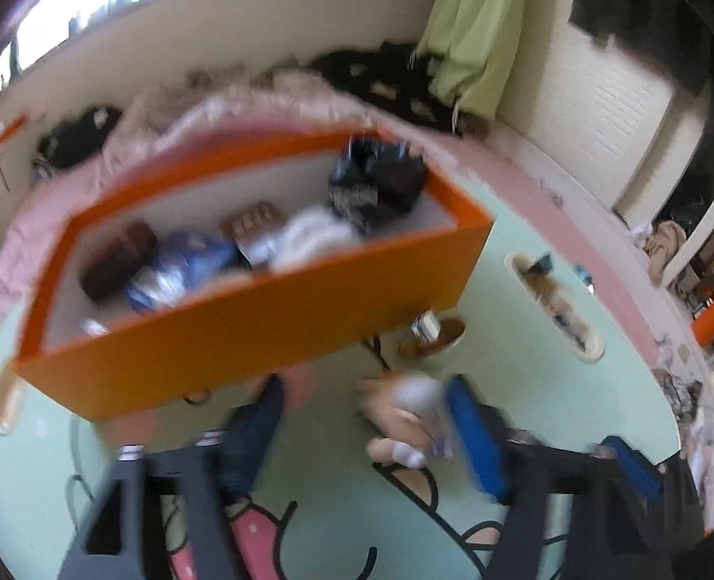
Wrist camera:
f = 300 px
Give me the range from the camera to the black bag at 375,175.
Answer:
About 158 mm.
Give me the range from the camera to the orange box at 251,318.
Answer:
About 108 mm.
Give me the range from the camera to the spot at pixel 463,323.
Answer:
About 164 mm.
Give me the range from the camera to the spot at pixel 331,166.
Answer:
About 211 mm.
